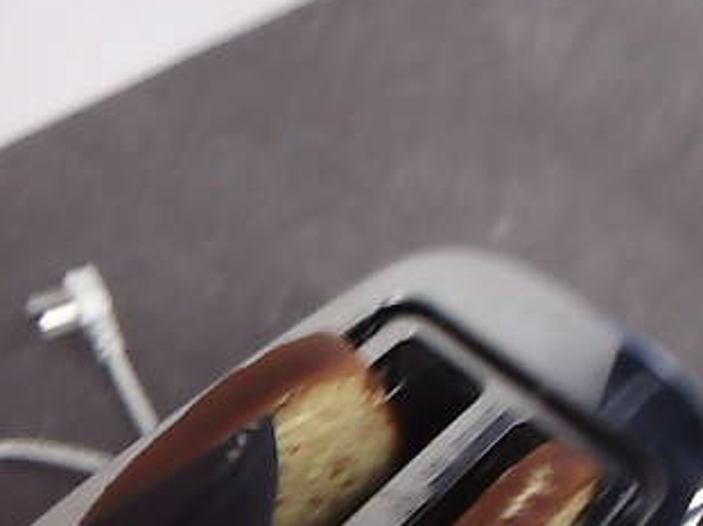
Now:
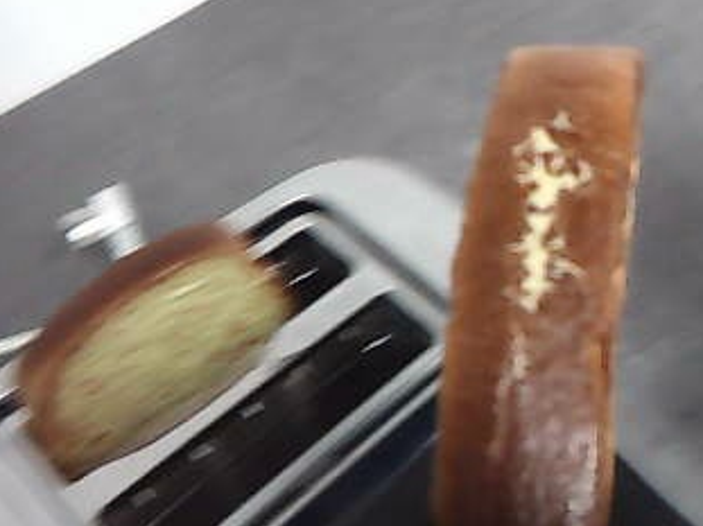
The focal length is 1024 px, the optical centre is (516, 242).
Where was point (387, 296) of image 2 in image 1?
[528, 425]
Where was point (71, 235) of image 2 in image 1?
[43, 323]
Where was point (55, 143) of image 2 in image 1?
[8, 214]
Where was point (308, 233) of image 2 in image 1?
[416, 341]
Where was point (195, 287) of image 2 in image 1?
[313, 413]
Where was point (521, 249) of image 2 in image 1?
moved
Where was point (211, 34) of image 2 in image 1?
[188, 98]
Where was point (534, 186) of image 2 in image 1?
moved
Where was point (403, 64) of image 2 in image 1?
[409, 141]
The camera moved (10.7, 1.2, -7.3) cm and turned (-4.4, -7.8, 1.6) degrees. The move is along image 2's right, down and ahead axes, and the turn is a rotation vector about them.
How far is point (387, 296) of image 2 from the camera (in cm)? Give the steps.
Match in image 1: (528, 425)
Lens distortion: small
Without the rotation = (528, 425) rotated by (4.4, 7.8, -1.6) degrees = (672, 344)
Parallax in x = 672 − 387 = 285 px
Pixels from centre = 672 − 516 = 156 px
Depth = (focal length × move right − pixels from centre × move ahead) ÷ parallax = (1024 × 10.7 − 156 × (-7.3)) ÷ 285 = (10956.8 − (-1138.8)) ÷ 285 = 12095.6 ÷ 285 = 42.4 cm
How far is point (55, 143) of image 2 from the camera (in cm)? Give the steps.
Match in image 1: (8, 214)
Lens distortion: small
Without the rotation = (8, 214) rotated by (4.4, 7.8, -1.6) degrees = (168, 150)
Parallax in x = 168 − 55 = 113 px
Pixels from centre = 168 − 516 = -348 px
Depth = (focal length × move right − pixels from centre × move ahead) ÷ parallax = (1024 × 10.7 − (-348) × (-7.3)) ÷ 113 = (10956.8 − 2540.4) ÷ 113 = 8416.4 ÷ 113 = 74.5 cm
